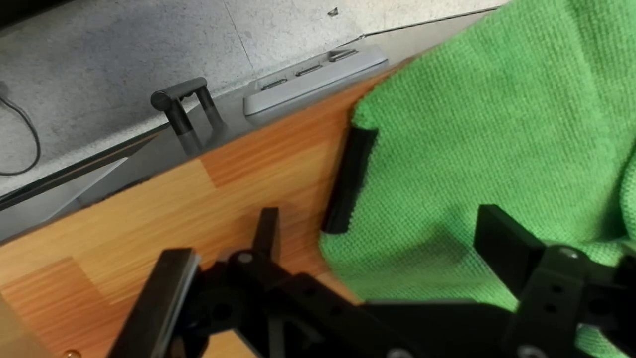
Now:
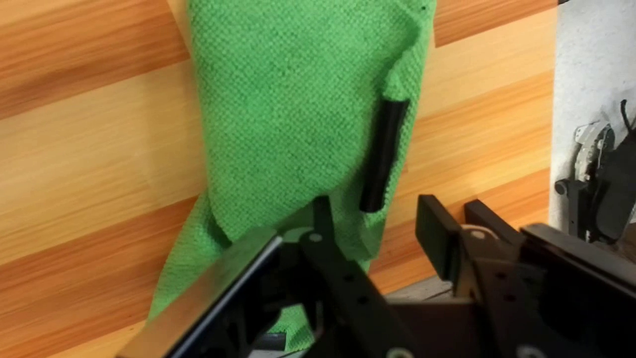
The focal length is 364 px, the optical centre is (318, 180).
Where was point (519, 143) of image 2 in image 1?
out of view
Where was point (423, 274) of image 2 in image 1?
out of view
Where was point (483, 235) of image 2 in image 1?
on the gripper
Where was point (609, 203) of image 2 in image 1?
out of view
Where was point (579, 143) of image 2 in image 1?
out of view
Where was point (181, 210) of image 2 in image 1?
hidden
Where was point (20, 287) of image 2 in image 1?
out of view
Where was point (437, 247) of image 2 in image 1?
moved
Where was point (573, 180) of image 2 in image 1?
out of view
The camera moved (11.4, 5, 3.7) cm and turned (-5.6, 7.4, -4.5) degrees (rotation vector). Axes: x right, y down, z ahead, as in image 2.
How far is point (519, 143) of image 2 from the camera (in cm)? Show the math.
Match in image 1: out of view, so can't triangulate
Estimated depth ~ 20.6 cm
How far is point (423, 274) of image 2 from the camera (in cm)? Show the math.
Match in image 1: out of view, so can't triangulate
Estimated depth ~ 23.3 cm
